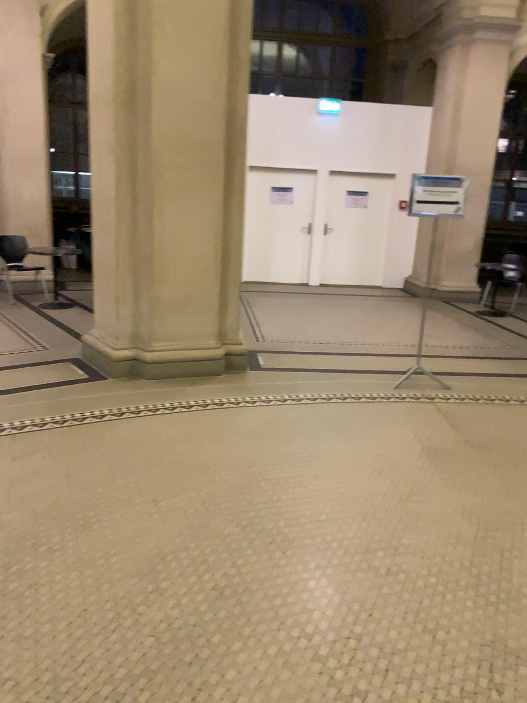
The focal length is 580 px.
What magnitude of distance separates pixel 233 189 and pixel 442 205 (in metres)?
1.73

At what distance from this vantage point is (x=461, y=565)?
2.51m

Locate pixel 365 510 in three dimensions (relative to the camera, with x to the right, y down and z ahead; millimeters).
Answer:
(516, 839, 2914)

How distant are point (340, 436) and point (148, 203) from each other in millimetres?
2359

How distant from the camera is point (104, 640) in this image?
199 cm

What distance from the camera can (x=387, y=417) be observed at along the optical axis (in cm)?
421

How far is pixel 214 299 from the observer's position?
16.1ft

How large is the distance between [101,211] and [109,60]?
1.11m

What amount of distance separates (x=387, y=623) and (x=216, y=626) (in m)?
0.62

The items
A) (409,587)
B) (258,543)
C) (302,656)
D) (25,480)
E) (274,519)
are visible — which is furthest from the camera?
(25,480)

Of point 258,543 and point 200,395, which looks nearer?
point 258,543

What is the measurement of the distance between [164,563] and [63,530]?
530 millimetres

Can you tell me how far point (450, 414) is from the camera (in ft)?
14.3

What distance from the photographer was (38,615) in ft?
6.84

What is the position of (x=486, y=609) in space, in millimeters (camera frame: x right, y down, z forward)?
(865, 1028, 2244)

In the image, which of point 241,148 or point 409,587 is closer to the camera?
point 409,587

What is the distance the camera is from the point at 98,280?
4785 mm

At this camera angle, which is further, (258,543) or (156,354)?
(156,354)

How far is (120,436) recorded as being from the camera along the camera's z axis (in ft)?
11.9

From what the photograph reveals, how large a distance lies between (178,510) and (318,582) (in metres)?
0.80

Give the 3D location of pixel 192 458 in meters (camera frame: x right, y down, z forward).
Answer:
(-0.41, 0.67, 3.38)

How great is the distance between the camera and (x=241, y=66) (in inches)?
179

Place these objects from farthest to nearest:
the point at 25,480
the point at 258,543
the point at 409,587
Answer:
the point at 25,480 → the point at 258,543 → the point at 409,587
